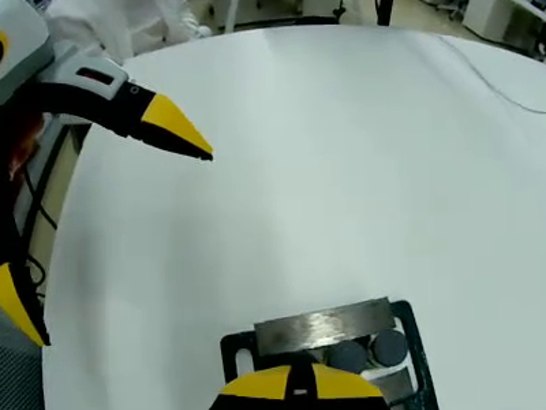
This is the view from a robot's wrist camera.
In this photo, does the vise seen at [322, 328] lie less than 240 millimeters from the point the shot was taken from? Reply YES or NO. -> YES
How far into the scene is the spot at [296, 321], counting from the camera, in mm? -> I'd estimate 149 millimeters.
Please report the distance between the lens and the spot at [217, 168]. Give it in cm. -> Somewhere near 27.4 centimeters.
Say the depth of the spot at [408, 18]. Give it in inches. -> It's 96.2 inches away.
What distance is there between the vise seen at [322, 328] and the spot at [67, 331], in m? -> About 0.218 meters, straight-line.
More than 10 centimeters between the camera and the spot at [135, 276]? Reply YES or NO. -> YES
